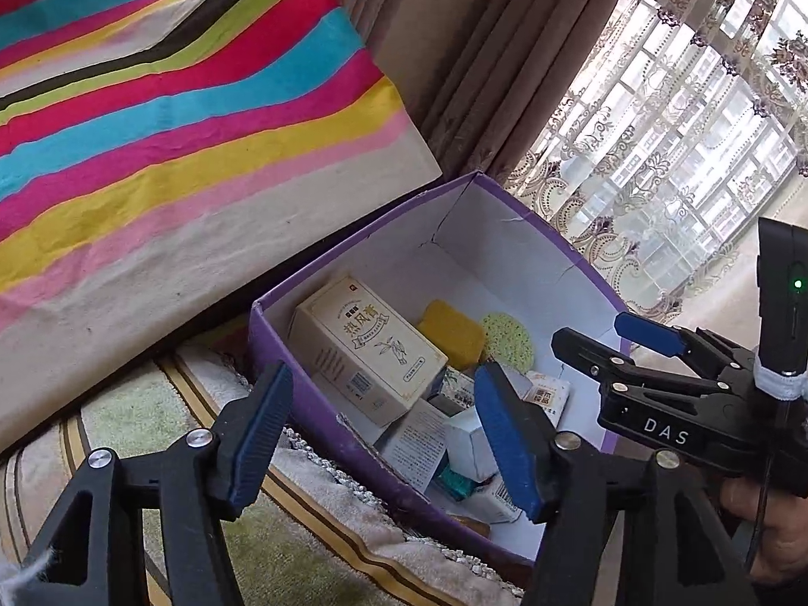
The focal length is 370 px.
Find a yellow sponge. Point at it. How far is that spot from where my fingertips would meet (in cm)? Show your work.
Where the fingertips would meet: pixel (381, 366), depth ≈ 13.1 cm
Yellow sponge: pixel (462, 338), depth ≈ 33.2 cm
Ahead = object depth - fingertip depth = 33.2 - 13.1 = 20.1 cm
Right of the fingertips ≈ 7.5 cm
Down from the fingertips ≈ 2.8 cm
Straight-line distance = √(ahead² + right² + down²) = √(20.1² + 7.5² + 2.8²) = 21.6 cm
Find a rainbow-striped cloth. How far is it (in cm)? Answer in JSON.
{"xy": [161, 123], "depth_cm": 25.5}
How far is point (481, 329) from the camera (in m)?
0.348
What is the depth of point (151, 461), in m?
0.067
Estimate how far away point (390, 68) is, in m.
0.749
